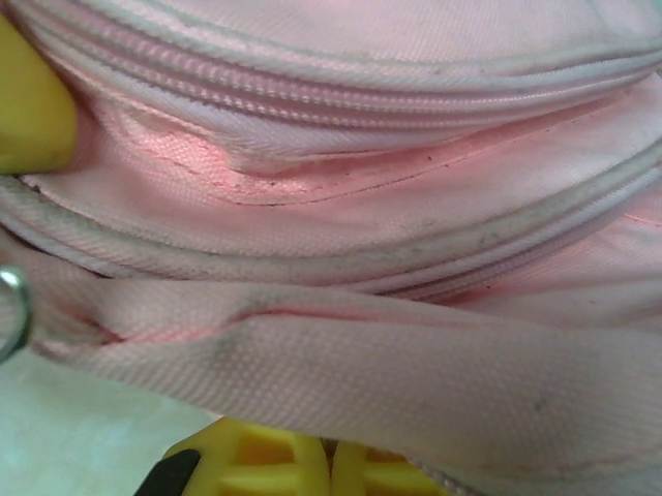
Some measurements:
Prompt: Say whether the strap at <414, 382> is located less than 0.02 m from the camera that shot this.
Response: No.

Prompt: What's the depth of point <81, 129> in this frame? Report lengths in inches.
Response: 2.8 in.

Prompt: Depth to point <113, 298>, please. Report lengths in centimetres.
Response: 6.0 cm.

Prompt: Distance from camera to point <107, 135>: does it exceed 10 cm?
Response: No.

